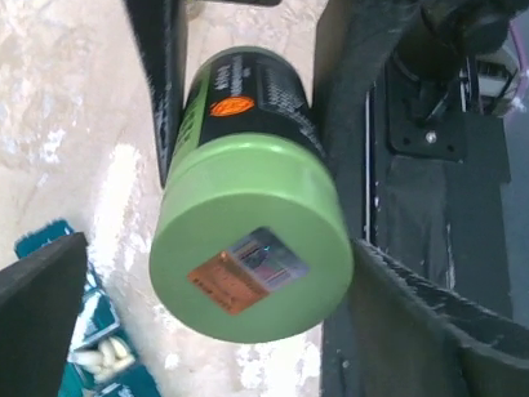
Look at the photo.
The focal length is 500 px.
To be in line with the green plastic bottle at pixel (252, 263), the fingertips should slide 1.0 centimeters to the right.
